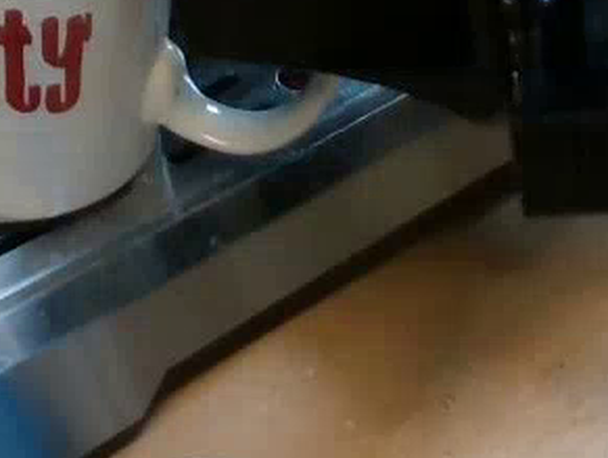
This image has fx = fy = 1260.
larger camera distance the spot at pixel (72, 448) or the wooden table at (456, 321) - the wooden table at (456, 321)
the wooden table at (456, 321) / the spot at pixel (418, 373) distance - 23 mm
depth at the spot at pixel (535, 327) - 364 mm
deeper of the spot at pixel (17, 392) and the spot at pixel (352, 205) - the spot at pixel (352, 205)
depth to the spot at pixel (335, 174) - 327 mm
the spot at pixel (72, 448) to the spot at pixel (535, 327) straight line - 138 mm
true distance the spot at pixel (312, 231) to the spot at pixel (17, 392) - 91 mm
